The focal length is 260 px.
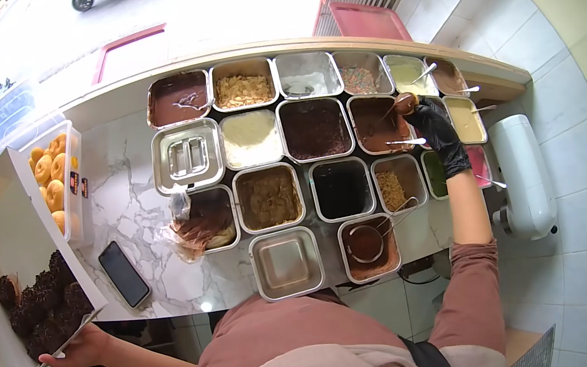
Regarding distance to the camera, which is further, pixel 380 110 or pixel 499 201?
pixel 499 201

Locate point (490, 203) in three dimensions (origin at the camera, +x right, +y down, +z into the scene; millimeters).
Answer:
(811, 66, 829)

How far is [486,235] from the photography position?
0.323 meters

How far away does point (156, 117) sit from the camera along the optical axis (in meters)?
0.483

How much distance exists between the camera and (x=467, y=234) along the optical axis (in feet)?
1.154

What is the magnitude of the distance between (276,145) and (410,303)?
1.329 metres

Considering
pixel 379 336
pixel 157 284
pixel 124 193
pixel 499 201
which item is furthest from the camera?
pixel 499 201

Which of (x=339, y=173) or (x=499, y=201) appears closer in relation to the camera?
(x=339, y=173)

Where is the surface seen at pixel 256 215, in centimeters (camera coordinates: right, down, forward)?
(-7.3, 6.2, 49.9)

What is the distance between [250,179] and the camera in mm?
510

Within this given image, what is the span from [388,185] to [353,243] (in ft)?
0.524

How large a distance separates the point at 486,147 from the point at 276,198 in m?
0.869

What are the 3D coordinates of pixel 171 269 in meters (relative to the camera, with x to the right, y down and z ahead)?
(-0.260, 0.178, 0.479)

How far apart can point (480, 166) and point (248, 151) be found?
1.955ft

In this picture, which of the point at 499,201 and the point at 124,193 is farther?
the point at 499,201

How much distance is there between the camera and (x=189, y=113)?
48.8 centimetres

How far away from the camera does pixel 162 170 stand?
1.406 ft

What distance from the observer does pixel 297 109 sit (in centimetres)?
52.8

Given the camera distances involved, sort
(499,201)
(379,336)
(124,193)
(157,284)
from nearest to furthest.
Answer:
(379,336)
(157,284)
(124,193)
(499,201)

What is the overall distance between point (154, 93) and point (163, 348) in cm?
107.1

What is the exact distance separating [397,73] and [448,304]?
56.4 centimetres

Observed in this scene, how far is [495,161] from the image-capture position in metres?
0.752

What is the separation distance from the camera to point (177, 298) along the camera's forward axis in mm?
463
